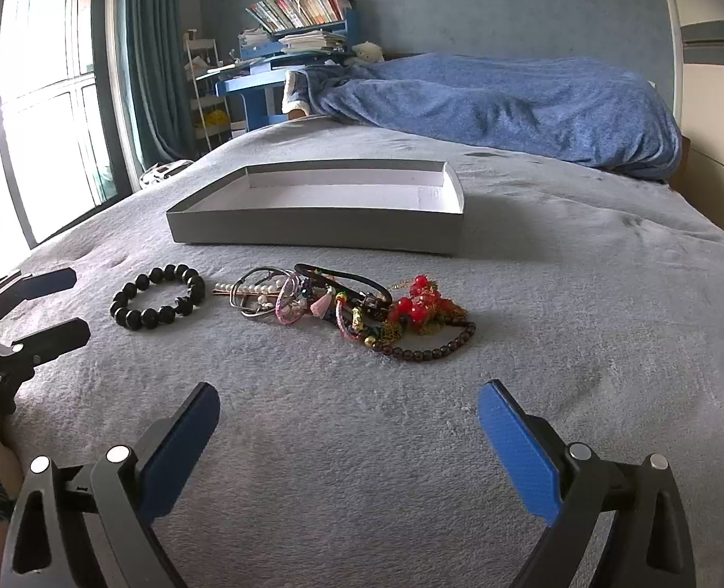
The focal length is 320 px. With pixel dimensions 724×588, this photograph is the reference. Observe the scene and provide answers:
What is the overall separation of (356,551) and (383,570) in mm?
12

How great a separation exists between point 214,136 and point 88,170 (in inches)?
37.17

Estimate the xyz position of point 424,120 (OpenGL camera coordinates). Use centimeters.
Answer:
(20.6, 55.3, -91.1)

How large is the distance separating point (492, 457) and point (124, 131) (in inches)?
92.32

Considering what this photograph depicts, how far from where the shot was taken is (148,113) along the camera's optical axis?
4.727ft

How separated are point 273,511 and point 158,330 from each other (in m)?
0.150

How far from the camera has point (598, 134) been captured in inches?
25.49

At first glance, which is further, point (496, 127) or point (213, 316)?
point (496, 127)

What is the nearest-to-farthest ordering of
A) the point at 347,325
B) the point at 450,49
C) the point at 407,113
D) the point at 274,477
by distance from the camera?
1. the point at 274,477
2. the point at 347,325
3. the point at 407,113
4. the point at 450,49

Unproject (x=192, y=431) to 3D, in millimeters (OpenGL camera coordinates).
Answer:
(-51, -42, -82)

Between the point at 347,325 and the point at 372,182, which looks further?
the point at 372,182

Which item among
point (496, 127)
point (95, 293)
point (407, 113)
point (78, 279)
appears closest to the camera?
point (95, 293)

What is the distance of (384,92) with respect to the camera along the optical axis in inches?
37.55

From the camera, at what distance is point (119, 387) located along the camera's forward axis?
145mm

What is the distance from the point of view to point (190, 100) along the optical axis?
1.712 metres

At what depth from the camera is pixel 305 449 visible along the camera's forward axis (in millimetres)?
124

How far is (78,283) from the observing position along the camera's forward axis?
9.85 inches

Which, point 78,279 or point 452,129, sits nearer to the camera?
point 78,279

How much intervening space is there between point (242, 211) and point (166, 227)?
6.75 inches

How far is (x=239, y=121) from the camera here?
1969 millimetres

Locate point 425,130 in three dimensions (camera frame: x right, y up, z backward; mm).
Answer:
(207, 518, -917)

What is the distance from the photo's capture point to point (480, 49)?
1258 millimetres

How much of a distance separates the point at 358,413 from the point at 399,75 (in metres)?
1.359
